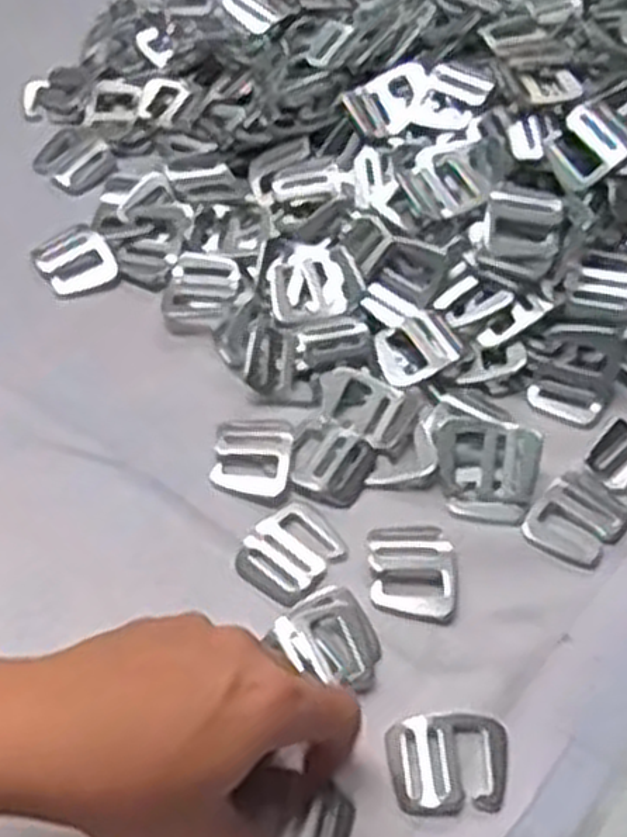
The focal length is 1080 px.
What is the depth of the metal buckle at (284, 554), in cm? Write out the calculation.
Edges: (253, 587), (323, 517)
Physical size ≈ 4.3 cm
Size in pixels = sqrt((323 - 253)^2 + (587 - 517)^2) = 99 px
Distance = focal length * physical size / size in pixels = 1080 * 4.3 / 99 = 46.9 cm
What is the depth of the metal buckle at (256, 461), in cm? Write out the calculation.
Edges: (210, 470), (291, 470)
Physical size ≈ 3.7 cm
Size in pixels = 291 - 210 = 81 px
Distance = focal length * physical size / size in pixels = 1080 * 3.7 / 81 = 49.3 cm
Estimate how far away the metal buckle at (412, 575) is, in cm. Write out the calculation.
Edges: (412, 525), (412, 619)
Physical size ≈ 4.0 cm
Size in pixels = 619 - 525 = 94 px
Distance = focal length * physical size / size in pixels = 1080 * 4.0 / 94 = 46.0 cm
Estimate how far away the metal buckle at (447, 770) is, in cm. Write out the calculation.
Edges: (387, 764), (509, 764)
Physical size ≈ 4.6 cm
Size in pixels = 509 - 387 = 122 px
Distance = focal length * physical size / size in pixels = 1080 * 4.6 / 122 = 40.7 cm
